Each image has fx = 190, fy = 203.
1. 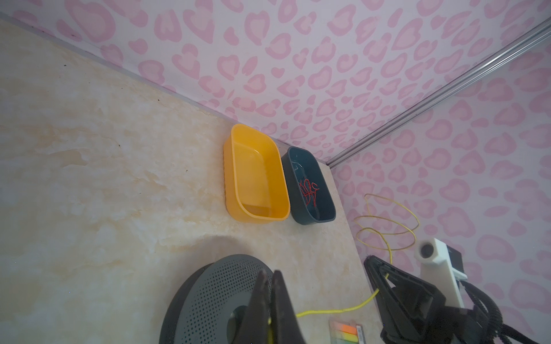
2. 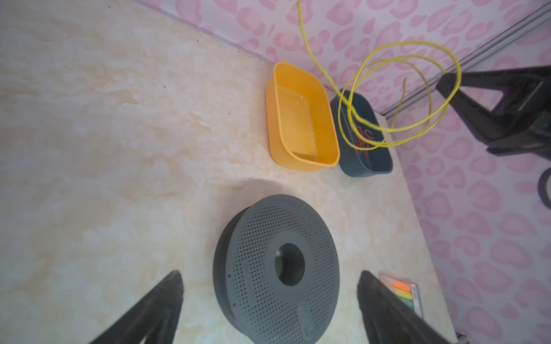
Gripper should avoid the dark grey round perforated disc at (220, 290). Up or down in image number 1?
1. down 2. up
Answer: 2
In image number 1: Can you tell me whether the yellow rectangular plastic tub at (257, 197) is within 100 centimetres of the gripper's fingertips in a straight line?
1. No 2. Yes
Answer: 2
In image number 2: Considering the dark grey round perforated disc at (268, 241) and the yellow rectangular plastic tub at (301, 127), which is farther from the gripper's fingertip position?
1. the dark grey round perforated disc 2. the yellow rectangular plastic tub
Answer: 2
